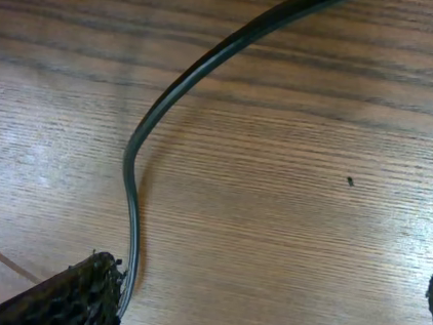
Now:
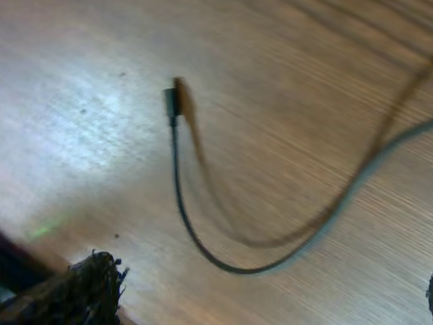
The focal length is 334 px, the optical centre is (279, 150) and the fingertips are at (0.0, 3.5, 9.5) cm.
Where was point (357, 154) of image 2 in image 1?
[121, 188]
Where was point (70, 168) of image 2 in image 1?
out of view
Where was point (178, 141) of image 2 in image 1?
out of view
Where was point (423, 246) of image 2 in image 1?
[237, 258]
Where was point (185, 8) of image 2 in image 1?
out of view
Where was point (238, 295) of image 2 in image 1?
out of view
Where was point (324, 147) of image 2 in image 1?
[82, 192]
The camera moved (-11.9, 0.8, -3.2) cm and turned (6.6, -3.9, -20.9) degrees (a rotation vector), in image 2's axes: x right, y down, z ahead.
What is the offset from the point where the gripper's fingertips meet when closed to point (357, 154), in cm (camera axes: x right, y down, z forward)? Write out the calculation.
Match in image 1: (121, 188)
Lens distortion: small
Corrected for the turn = (121, 188) rotated by (-6.6, 3.9, 20.9) degrees = (136, 171)
Disparity in x = 136 − 357 = -221 px
Pixels from centre = 136 − 279 = -143 px
Depth = (focal length × move right − pixels from centre × move ahead) / disparity = (334 × (-11.9) − (-143) × (-3.2)) / (-221) = (-3974.6 − 457.6) / (-221) = -4432.2 / (-221) = 20.1 cm
Right of the camera = (x − centre x) × depth / focal length = (357 − 279) × 20.1 / 334 = 4.7 cm
Down from the camera = (y − centre y) × depth / focal length = (154 − 150) × 20.1 / 334 = 0.2 cm
From the fingertips = (right, down, depth) − fingertips = (4.7, 0.2, 20.1) − (0.0, 3.5, 9.5) = (4.7, -3.3, 10.6) cm
Would the fingertips close on that exact spot? no
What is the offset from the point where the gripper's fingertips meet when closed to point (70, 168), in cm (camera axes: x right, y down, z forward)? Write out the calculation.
Match in image 1: out of view, so can't triangulate
Estimated depth ≈ 28.3 cm
Right of the camera ≈ -17.9 cm
Down from the camera ≈ 1.5 cm
From the fingertips = (right, down, depth) − fingertips = (-17.9, 1.5, 28.3) − (0.0, 3.5, 9.5) = (-17.9, -2.0, 18.8) cm
Would the fingertips close on that exact spot? no
